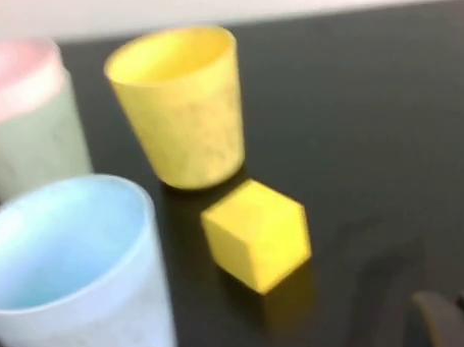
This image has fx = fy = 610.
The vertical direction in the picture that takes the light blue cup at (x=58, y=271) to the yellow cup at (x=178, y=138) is up.
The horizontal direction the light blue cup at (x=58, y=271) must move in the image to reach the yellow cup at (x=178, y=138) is right.
